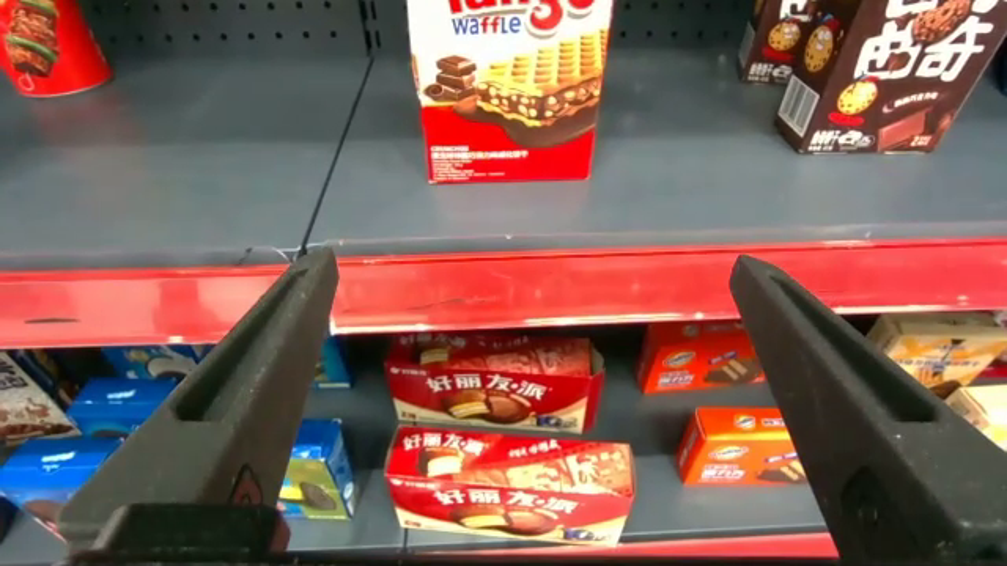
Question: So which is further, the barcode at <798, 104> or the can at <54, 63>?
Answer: The can is more distant.

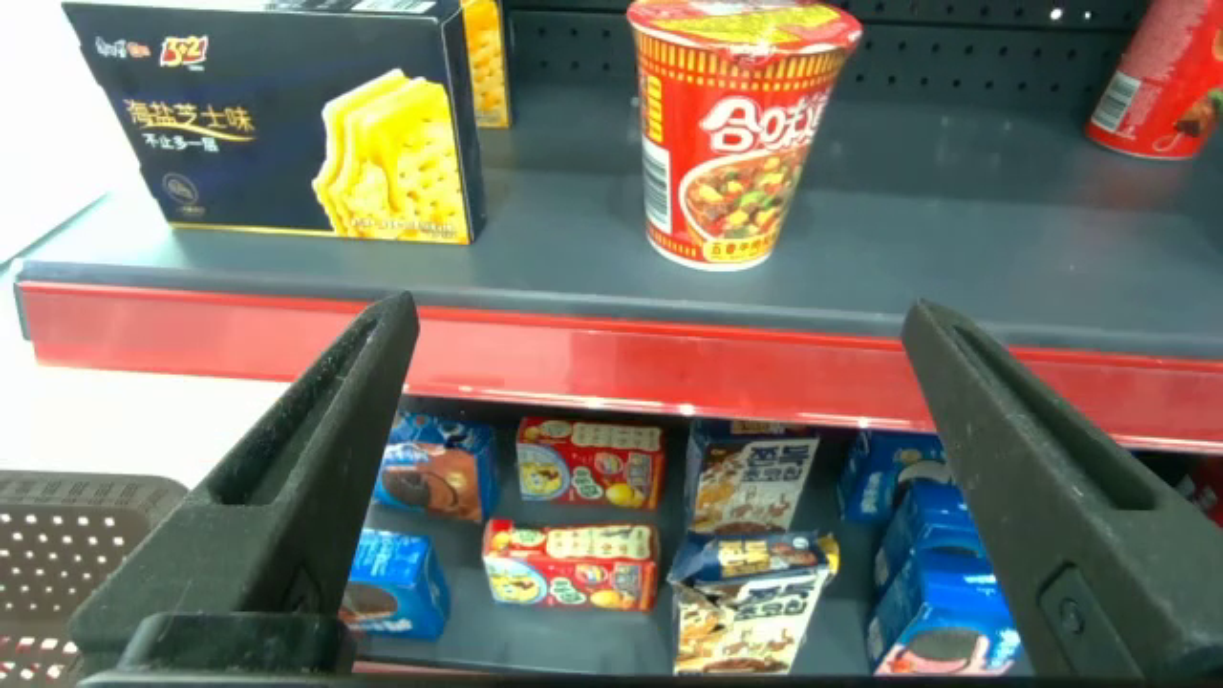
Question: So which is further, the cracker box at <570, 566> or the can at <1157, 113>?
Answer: The cracker box is more distant.

